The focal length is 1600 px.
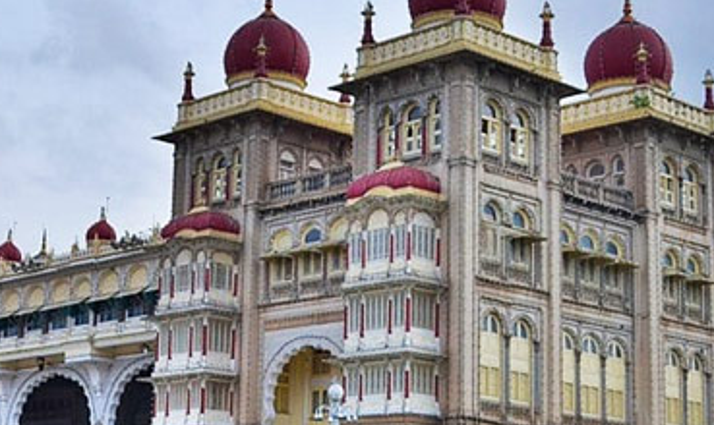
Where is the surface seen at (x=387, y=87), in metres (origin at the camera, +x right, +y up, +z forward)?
(1.00, 4.07, 52.47)

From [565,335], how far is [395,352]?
7.61m

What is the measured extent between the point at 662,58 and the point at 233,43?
1576 centimetres

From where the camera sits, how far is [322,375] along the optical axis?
54.6 meters

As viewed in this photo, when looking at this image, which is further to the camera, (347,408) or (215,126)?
(215,126)

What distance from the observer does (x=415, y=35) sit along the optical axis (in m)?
51.8

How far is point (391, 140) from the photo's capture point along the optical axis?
52189 mm

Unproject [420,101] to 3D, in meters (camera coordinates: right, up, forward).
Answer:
(2.03, 3.56, 51.64)

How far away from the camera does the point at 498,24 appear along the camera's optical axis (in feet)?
175

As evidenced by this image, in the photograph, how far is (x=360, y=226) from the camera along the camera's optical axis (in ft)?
162

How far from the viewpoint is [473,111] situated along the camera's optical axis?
50.3 m

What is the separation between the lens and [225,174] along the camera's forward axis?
188ft

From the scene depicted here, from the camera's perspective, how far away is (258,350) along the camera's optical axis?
5356 centimetres

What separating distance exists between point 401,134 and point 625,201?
9.37 m

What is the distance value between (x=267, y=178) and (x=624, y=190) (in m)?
12.4

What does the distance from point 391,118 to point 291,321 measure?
743 cm

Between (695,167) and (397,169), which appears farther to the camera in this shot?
(695,167)

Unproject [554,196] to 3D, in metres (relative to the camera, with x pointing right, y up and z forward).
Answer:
(6.37, 0.53, 52.54)

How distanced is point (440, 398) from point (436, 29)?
38.5 feet

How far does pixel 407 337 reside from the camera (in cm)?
4741
